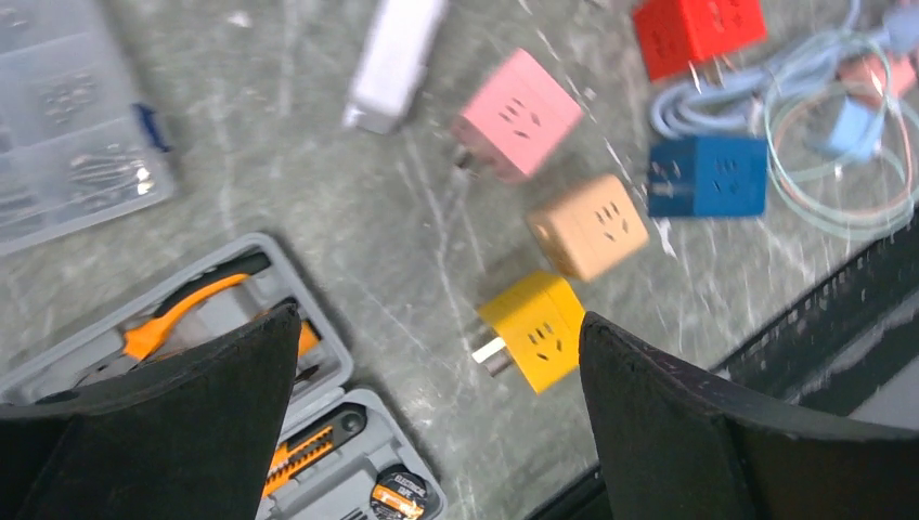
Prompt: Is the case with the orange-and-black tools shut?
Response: No, it's open.

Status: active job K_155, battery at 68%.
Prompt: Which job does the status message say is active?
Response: The active job is K_155.

Prompt: what is distance of the yellow cube at pixel (535,328) to the camera
Response: 31.1 centimetres

Prompt: Check whether the width of the yellow cube at pixel (535,328) is under 2 centimetres.
Response: No

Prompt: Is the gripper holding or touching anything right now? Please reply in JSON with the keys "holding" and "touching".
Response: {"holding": null, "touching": null}

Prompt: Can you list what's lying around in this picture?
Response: There are several colourful cube-shaped plug adapters, a white block, a coiled cable, a clear compartment box of small metal parts, and an open grey case of tools on a grey marbled surface.

